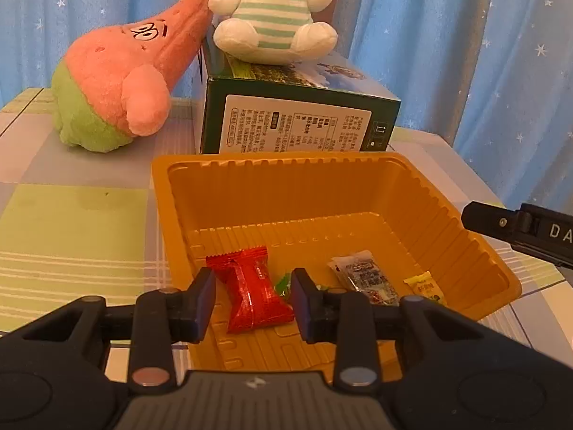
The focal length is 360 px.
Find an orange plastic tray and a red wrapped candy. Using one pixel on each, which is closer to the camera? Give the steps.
Orange plastic tray: pixel (264, 163), depth: about 32.2 cm
Red wrapped candy: pixel (255, 296), depth: about 24.3 cm
Comparison: 24.3 < 32.2
Closer: red wrapped candy
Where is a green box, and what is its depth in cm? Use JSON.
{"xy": [297, 116], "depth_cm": 34.1}
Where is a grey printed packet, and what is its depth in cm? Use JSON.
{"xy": [364, 276], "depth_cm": 28.2}
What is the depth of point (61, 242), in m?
0.280
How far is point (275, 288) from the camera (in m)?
0.270
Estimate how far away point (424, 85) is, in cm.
65.4
